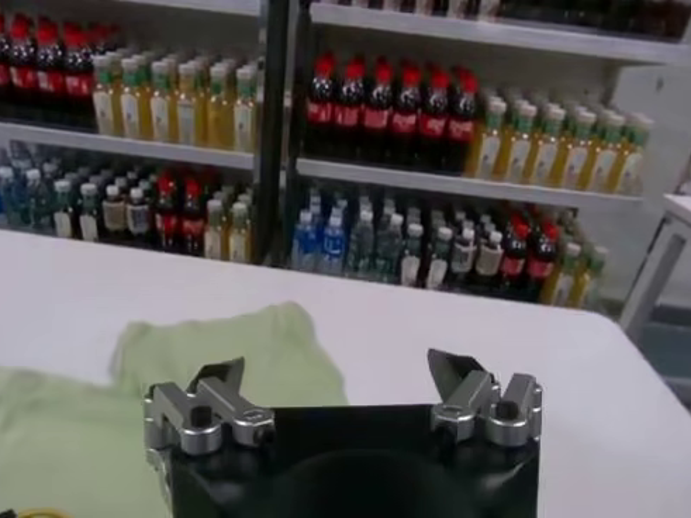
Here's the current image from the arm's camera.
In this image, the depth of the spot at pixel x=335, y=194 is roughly 1.42 m.
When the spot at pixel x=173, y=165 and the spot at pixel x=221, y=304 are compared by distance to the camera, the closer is the spot at pixel x=221, y=304.
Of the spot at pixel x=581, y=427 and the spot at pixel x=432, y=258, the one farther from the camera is the spot at pixel x=432, y=258.
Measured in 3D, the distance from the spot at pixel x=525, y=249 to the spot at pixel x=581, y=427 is 0.96 m.
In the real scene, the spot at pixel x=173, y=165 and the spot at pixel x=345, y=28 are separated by 0.66 m, point to point.
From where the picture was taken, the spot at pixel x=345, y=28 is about 1.33 m away.
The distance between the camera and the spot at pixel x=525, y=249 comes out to 1.26 m.
